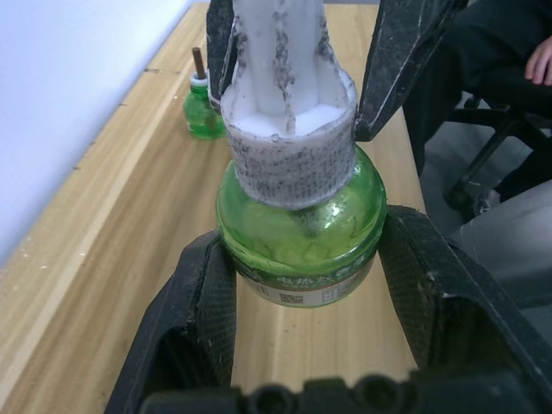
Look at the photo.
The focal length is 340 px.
The estimated depth of the spot at pixel (84, 297) from the camera is 21.1 centimetres.
Relative to the camera, the green bottle at (299, 226) sits at a depth of 7.2 centimetres.
Relative to the camera, the spot at pixel (178, 319) sits at a depth of 6.3 centimetres.
The camera is separated from the spot at pixel (266, 157) by 6.2 centimetres.
The depth of the spot at pixel (367, 170) is 8.0 centimetres.
From the camera's viewpoint, the closer of the spot at pixel (304, 295) and the spot at pixel (102, 335) is the spot at pixel (304, 295).
The distance between the lens and the spot at pixel (510, 120) is 93.2 centimetres.
